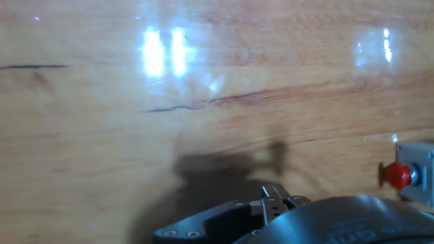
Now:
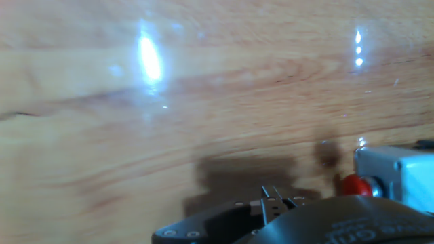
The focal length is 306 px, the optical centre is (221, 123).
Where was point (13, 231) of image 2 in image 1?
[170, 186]
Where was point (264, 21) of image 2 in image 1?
[344, 49]
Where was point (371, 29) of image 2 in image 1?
[417, 57]
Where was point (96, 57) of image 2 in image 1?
[233, 71]
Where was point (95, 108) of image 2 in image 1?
[230, 105]
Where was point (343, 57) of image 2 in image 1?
[396, 75]
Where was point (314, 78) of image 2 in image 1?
[375, 90]
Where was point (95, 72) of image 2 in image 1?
[231, 81]
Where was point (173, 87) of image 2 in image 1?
[281, 92]
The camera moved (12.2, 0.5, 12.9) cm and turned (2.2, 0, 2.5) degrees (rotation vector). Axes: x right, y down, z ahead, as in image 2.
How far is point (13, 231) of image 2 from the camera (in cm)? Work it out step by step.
Match in image 1: (170, 186)
Lens distortion: small
Without the rotation = (170, 186) rotated by (-2.2, 0, -2.5) degrees = (173, 201)
Parallax in x = 173 − 13 = 160 px
Pixels from centre = 173 − 221 = -48 px
Depth = (focal length × move right − pixels from centre × move ahead) ÷ parallax = (306 × 12.2 − (-48) × 12.9) ÷ 160 = (3733.2 − (-619.2)) ÷ 160 = 4352.4 ÷ 160 = 27.2 cm
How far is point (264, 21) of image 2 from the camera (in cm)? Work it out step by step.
Match in image 1: (344, 49)
Lens distortion: small
Without the rotation = (344, 49) rotated by (-2.2, 0, -2.5) degrees = (340, 56)
Parallax in x = 340 − 264 = 76 px
Pixels from centre = 340 − 221 = 119 px
Depth = (focal length × move right − pixels from centre × move ahead) ÷ parallax = (306 × 12.2 − 119 × 12.9) ÷ 76 = (3733.2 − 1535.1) ÷ 76 = 2198.1 ÷ 76 = 28.9 cm
